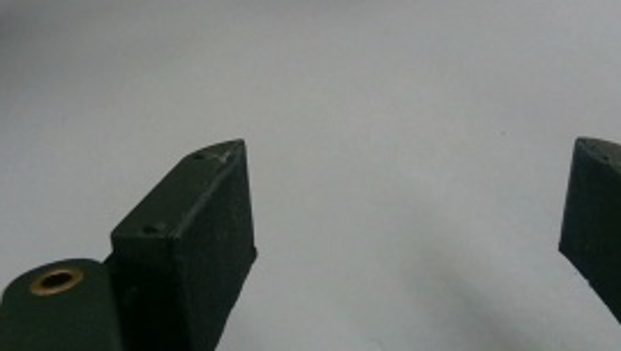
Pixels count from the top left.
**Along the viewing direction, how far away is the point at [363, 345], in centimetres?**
About 14.5 cm.

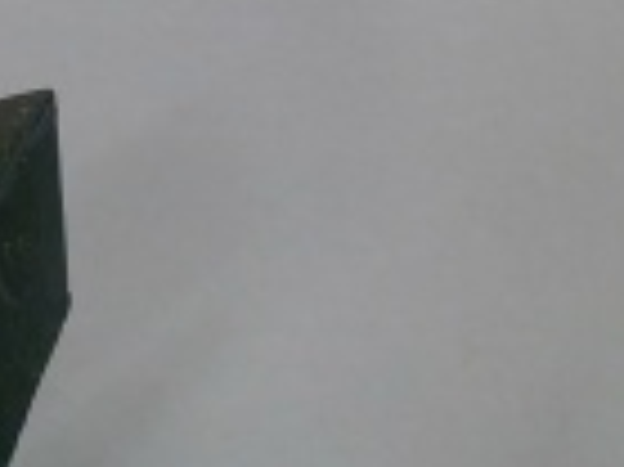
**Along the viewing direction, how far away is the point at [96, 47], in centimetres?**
About 19.6 cm.

